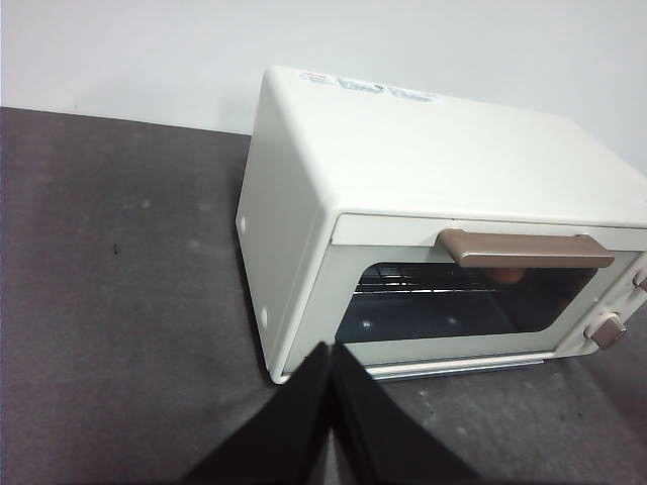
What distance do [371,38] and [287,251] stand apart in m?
0.468

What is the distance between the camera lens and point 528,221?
314mm

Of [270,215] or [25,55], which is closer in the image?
[270,215]

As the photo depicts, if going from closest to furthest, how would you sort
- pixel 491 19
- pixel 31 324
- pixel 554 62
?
pixel 31 324
pixel 491 19
pixel 554 62

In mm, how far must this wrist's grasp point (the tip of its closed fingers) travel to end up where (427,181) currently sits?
211

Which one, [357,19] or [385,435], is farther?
[357,19]

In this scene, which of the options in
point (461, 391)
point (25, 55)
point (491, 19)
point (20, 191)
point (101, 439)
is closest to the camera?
point (101, 439)

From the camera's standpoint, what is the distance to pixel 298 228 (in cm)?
30.3

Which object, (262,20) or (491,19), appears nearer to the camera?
(262,20)

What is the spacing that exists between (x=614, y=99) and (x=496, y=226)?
0.724 meters

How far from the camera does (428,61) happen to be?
714 mm

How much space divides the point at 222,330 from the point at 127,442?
0.124 m

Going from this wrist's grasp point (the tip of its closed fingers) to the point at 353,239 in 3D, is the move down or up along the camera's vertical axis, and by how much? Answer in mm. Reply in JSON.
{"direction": "up", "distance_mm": 31}

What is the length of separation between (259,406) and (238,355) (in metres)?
0.053

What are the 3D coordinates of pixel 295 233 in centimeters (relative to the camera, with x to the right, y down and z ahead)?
(-2.4, -0.6, 31.0)

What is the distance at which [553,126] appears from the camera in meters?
0.497

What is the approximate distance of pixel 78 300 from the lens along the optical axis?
1.343ft

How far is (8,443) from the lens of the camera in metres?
0.305

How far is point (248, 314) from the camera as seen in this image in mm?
450

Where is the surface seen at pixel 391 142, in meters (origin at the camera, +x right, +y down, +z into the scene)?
(0.046, -0.075, 0.346)

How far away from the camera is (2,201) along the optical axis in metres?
0.477

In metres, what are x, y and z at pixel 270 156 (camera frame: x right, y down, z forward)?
(-0.049, -0.071, 0.373)

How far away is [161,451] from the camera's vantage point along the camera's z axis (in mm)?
330

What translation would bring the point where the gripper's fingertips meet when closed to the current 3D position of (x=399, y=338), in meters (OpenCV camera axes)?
(0.056, 0.050, 0.259)

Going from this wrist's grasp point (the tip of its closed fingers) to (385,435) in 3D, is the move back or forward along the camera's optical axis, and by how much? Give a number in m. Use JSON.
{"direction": "back", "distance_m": 0.049}

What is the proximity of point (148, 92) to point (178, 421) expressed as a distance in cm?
47.1

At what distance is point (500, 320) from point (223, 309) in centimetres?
26.0
